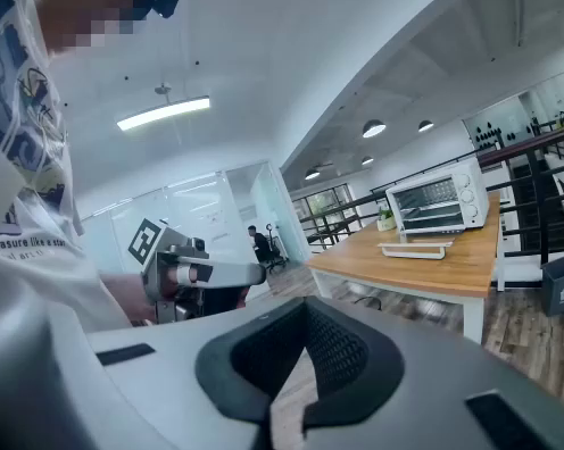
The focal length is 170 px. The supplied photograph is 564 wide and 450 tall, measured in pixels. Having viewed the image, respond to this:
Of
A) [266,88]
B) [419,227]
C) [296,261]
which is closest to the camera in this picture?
[419,227]

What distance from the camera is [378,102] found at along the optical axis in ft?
11.044

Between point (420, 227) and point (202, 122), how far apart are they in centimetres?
360.8

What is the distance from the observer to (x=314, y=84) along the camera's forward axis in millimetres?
1864

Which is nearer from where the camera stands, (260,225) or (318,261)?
(318,261)

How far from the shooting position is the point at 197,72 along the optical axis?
6.000 feet

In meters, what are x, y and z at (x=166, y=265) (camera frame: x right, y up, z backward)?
(-0.146, -0.052, -0.199)

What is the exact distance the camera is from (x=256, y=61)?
77.83 inches

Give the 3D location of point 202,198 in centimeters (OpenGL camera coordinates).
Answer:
(-149.8, 48.4, -312.6)

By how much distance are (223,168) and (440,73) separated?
5.692m

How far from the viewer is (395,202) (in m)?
0.803

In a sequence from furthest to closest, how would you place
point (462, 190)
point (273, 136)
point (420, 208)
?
point (273, 136) > point (420, 208) > point (462, 190)

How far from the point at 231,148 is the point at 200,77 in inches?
57.04

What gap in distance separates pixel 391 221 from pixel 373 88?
149.40 inches

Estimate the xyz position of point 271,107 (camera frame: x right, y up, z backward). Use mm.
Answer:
(-273, 2320, -2977)

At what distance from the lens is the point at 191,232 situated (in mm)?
3013

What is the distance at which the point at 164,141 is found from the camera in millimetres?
2746

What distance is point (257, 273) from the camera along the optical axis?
0.208 m

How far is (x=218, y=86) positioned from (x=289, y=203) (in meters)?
2.493

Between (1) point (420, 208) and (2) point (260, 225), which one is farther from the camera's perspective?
(2) point (260, 225)

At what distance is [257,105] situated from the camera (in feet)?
9.510

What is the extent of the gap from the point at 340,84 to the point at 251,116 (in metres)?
2.205

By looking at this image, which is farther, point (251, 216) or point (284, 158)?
point (251, 216)
